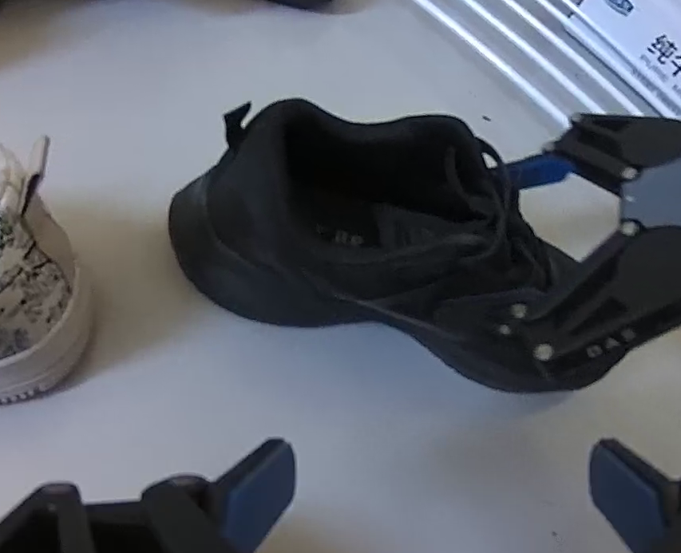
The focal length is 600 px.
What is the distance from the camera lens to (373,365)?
0.342m

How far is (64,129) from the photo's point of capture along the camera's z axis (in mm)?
355

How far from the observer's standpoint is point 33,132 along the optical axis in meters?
0.346

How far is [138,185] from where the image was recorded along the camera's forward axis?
35.2cm

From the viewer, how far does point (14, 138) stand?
339mm

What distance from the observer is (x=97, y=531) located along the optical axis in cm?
8.3

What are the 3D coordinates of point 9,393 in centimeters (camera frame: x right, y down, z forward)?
(-16.6, 5.4, 25.5)

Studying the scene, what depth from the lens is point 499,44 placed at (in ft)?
1.913

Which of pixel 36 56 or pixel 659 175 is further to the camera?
pixel 36 56

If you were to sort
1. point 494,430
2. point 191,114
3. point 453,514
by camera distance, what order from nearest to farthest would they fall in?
point 453,514, point 494,430, point 191,114

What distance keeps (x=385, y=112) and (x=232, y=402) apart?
26.7 centimetres

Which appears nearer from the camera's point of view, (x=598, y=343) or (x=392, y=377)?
(x=598, y=343)

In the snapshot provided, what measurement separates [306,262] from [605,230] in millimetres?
330

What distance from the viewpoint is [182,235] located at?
1.021 ft

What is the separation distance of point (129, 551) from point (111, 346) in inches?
9.09

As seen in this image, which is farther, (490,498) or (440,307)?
(490,498)

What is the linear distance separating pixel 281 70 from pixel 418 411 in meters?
0.282

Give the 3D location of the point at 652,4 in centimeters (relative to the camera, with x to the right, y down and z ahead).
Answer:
(35.2, -33.0, 56.9)

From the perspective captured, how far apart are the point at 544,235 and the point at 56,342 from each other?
35.9cm

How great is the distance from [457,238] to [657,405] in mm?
259

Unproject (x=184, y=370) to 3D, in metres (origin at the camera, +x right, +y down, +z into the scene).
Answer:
(-0.084, 0.049, 0.304)

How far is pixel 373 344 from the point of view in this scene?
0.349m

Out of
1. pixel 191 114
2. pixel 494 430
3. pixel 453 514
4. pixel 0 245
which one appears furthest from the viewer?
pixel 191 114
